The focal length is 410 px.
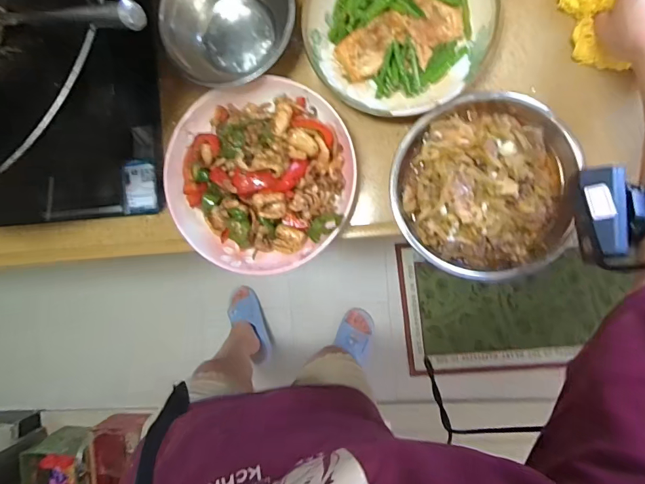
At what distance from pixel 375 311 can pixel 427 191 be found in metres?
0.823

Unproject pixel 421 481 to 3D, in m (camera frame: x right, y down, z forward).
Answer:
(0.055, 0.134, 0.231)

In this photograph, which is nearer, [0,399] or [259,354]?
[259,354]

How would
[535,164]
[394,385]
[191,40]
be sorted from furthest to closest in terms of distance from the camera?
[394,385], [191,40], [535,164]

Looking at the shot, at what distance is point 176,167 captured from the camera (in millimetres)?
472

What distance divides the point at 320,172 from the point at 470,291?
2.854 ft

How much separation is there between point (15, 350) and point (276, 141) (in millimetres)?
1787

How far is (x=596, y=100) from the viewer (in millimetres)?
443

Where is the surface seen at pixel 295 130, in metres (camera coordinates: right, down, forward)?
(-0.028, -0.119, 0.442)

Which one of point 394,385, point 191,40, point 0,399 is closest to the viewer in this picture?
point 191,40

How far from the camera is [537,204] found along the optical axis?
1.349ft

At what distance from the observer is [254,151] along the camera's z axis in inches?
17.97

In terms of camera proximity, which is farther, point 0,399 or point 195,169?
point 0,399

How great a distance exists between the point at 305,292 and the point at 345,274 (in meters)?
0.131

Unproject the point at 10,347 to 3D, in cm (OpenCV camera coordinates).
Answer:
(-125.3, 42.5, 166.2)

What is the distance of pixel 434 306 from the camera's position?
1.196m

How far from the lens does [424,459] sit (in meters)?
0.244

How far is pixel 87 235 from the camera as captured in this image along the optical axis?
1.763 feet

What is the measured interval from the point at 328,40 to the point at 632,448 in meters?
0.436

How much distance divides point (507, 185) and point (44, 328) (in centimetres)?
186.3

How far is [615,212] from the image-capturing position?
293 millimetres

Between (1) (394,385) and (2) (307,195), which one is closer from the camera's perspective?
(2) (307,195)

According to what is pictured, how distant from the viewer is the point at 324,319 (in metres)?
1.230
